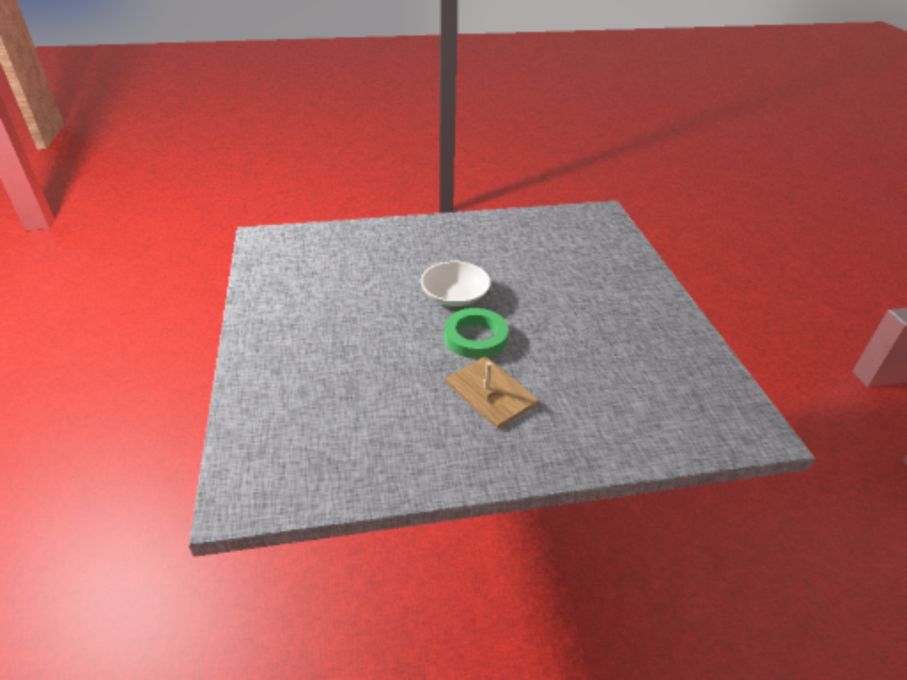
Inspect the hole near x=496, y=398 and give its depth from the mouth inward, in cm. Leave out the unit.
0.8

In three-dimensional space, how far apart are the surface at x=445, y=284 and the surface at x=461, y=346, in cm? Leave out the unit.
21.6

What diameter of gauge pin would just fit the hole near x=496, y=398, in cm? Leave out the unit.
3.1

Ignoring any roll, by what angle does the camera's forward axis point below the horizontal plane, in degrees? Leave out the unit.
40

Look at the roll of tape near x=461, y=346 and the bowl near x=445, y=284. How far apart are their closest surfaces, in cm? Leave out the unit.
1.4

